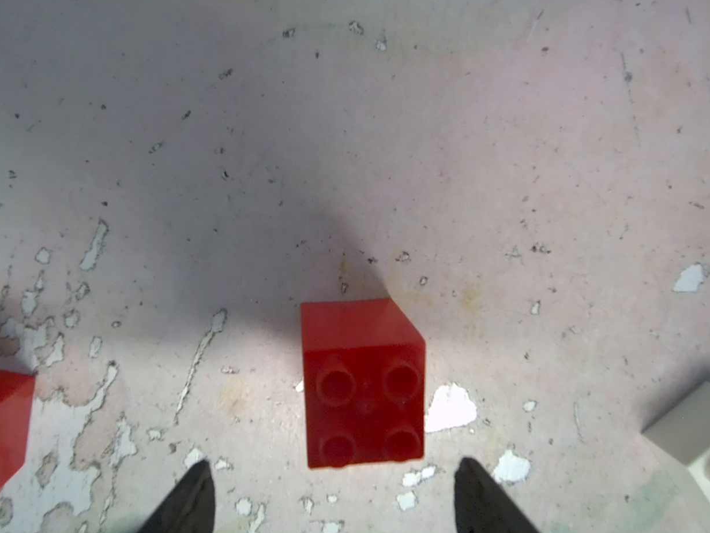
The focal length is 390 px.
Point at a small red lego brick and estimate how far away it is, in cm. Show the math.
Pixel: (360, 339)
Edge pixels: (304, 385), (424, 380)
Size in pixels = sqrt((424 - 304)^2 + (385 - 380)^2) = 120 px
Physical size ≈ 2.9 cm
Depth = focal length * physical size / size in pixels = 390 * 2.9 / 120 = 9.4 cm
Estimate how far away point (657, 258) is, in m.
0.139
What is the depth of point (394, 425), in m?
0.099
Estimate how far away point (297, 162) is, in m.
0.124
